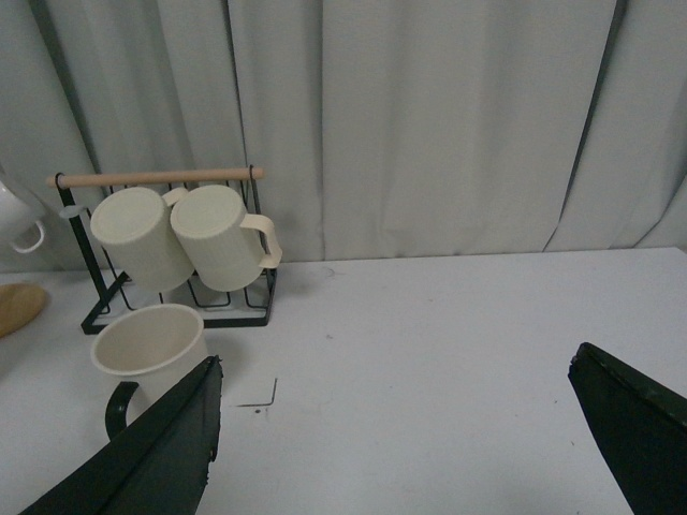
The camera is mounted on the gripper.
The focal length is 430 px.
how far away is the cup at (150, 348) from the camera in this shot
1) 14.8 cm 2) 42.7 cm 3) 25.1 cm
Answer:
2) 42.7 cm
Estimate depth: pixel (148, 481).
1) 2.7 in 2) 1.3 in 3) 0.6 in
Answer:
1) 2.7 in
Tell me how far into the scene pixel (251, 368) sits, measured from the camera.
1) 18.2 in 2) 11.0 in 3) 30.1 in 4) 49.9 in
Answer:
1) 18.2 in
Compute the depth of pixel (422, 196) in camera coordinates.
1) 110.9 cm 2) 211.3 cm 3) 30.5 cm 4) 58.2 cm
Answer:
4) 58.2 cm
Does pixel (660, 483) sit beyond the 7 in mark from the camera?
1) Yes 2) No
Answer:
2) No
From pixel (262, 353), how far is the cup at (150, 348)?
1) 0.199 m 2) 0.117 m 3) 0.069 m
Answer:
2) 0.117 m
